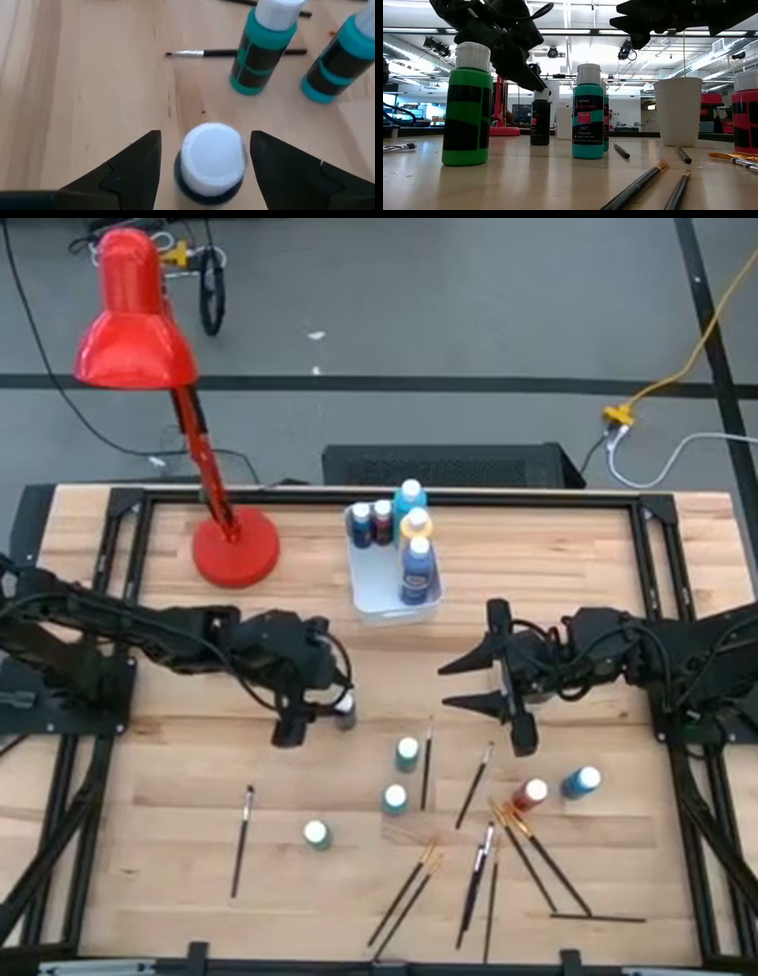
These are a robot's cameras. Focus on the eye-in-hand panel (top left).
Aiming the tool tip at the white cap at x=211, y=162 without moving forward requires 0.1 centimetres right and 0.6 centimetres down.
